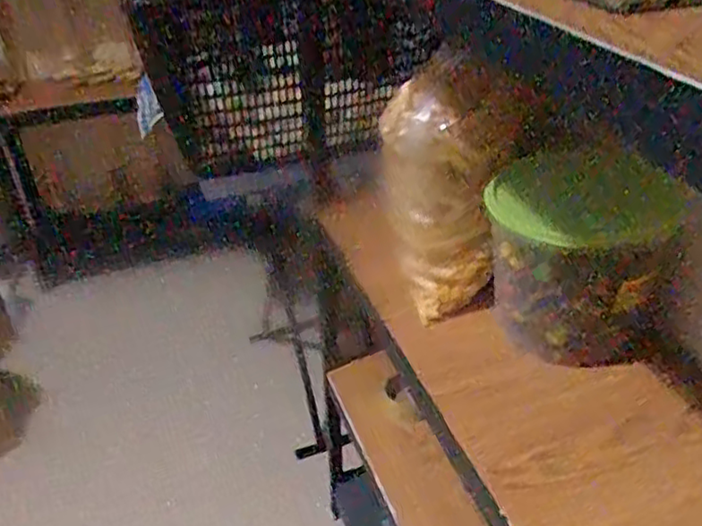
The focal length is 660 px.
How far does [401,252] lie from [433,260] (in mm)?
43

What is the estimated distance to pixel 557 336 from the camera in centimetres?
78.3

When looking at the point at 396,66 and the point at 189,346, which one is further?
the point at 189,346

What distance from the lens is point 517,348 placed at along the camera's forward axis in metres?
0.81

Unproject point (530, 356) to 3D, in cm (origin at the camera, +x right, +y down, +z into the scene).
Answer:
(21.5, 11.2, 79.7)

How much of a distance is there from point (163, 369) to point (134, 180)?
1.278 feet

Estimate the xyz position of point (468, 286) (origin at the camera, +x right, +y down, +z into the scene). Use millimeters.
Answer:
(155, 31, 875)

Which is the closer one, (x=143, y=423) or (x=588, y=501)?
(x=588, y=501)

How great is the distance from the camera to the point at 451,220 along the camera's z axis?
834 millimetres

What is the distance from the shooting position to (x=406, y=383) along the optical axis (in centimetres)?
102.0

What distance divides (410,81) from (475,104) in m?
0.08

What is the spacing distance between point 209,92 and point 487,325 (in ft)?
1.58

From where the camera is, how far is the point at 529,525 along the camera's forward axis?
633 millimetres

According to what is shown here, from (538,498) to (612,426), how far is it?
0.13m

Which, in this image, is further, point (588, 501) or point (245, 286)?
point (245, 286)

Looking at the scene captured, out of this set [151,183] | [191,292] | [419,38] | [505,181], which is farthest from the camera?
[191,292]

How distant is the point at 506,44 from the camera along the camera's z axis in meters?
0.70

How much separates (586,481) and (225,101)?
50.8cm

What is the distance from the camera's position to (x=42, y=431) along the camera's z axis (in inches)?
33.33

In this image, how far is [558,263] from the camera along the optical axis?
30.14 inches

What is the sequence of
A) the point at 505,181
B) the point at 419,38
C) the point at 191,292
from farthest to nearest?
the point at 191,292 > the point at 505,181 > the point at 419,38

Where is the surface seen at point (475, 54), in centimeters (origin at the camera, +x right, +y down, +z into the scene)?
(13.2, -22.3, 70.9)

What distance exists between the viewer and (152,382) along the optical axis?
894 millimetres
